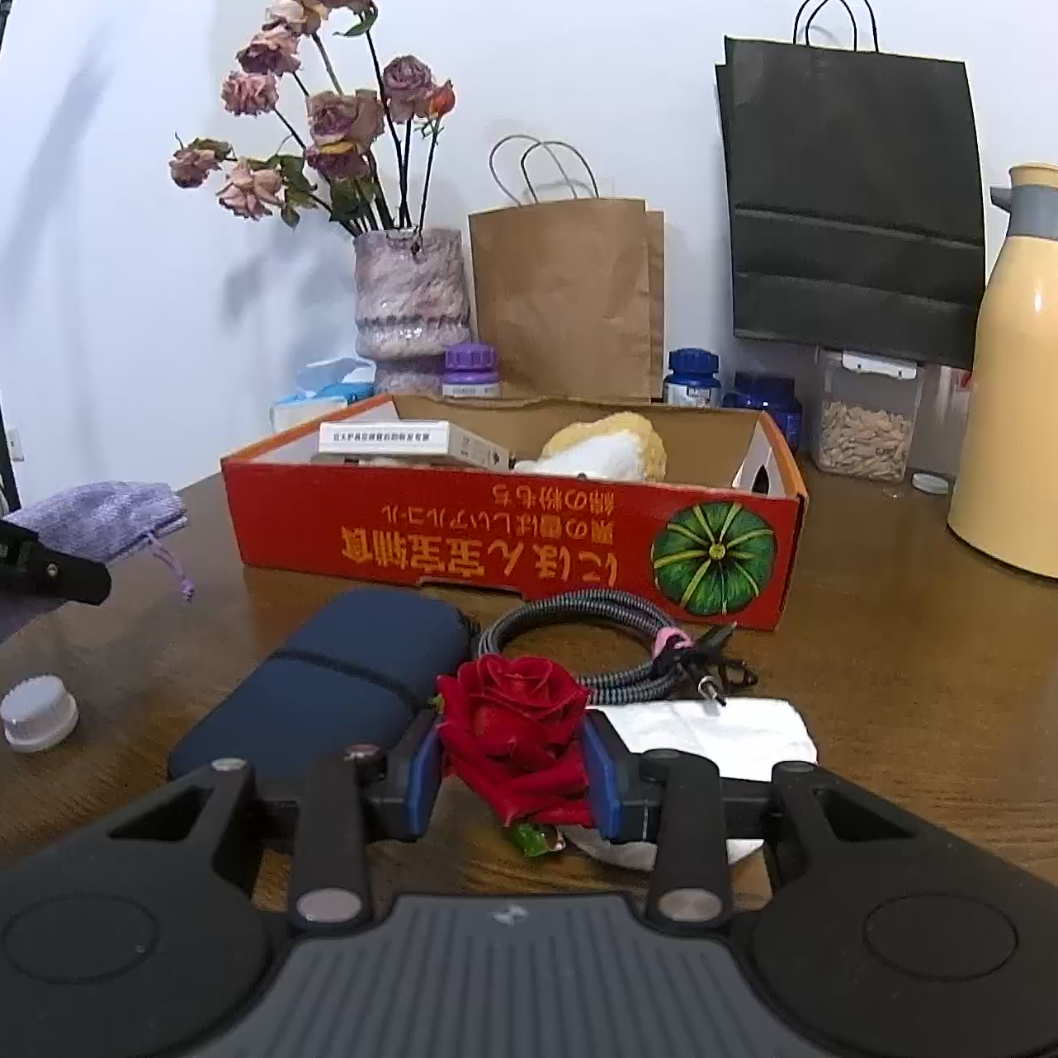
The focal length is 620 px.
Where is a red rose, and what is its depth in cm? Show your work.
Pixel: (512, 716)
Edge pixels: (512, 661), (515, 821)
Span in the image = sqrt((515 - 512)^2 + (821 - 661)^2) = 160 px
True span ≈ 3.7 cm
Distance from the camera = focal length * true span / span in the image = 620 * 3.7 / 160 = 14.3 cm
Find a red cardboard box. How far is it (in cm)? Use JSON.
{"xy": [706, 545], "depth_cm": 27.3}
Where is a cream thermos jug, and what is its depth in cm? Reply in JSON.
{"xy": [1036, 508], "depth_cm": 31.7}
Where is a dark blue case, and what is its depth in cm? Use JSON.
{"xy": [352, 676], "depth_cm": 21.5}
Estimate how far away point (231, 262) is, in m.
0.784
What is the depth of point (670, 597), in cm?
29.2
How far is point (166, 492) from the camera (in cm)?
26.0
